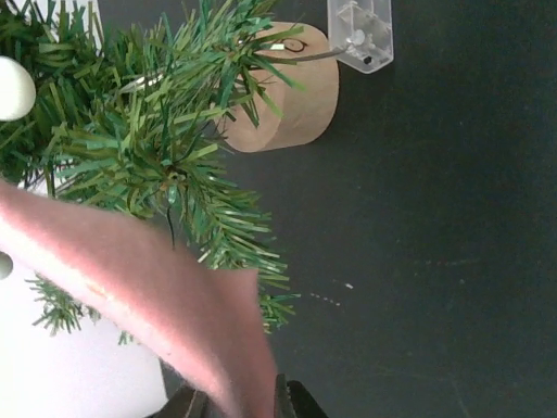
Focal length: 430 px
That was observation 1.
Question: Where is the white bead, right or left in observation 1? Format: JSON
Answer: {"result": "left"}

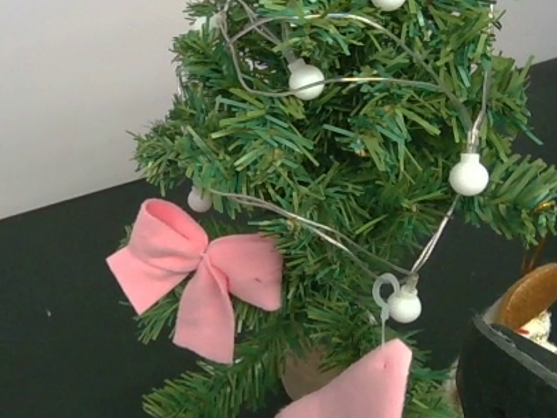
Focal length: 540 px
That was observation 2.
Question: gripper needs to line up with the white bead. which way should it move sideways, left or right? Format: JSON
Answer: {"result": "right"}

